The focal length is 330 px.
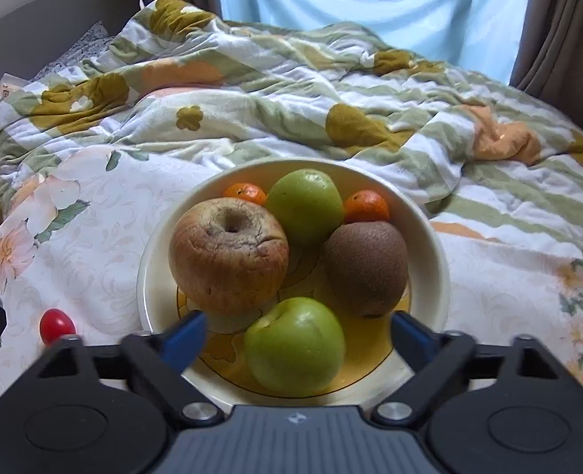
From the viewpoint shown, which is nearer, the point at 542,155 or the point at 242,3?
the point at 542,155

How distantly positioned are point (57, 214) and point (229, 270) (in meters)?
0.24

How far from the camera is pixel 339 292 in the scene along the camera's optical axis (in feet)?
0.63

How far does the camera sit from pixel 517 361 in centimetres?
6.8

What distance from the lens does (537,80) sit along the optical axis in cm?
82.8

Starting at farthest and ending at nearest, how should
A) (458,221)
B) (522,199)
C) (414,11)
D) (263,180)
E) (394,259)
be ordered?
1. (414,11)
2. (522,199)
3. (458,221)
4. (263,180)
5. (394,259)

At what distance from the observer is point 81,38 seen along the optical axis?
3.124 ft

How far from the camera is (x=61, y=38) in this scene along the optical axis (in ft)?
2.87

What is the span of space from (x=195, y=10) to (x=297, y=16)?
1.800 ft

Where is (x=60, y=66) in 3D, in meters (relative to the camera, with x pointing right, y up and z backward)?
(-0.828, 0.607, -0.848)

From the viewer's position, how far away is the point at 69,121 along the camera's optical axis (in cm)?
72.2

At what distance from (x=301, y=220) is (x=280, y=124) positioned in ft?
1.55

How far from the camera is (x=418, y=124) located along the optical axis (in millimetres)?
640

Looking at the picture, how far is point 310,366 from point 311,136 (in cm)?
54.4

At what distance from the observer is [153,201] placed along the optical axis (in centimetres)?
27.9

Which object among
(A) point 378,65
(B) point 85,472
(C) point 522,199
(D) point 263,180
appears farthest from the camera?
(A) point 378,65

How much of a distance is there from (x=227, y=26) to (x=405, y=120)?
23.23 inches

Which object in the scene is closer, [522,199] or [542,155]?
[522,199]

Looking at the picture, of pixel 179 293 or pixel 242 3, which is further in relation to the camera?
pixel 242 3

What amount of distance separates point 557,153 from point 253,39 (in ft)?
2.72

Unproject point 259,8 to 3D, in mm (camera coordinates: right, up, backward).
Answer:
(-146, 1022, -1224)

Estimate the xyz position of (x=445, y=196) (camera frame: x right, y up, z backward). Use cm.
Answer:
(26.1, 6.9, -51.7)

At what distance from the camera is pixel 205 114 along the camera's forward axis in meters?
0.64
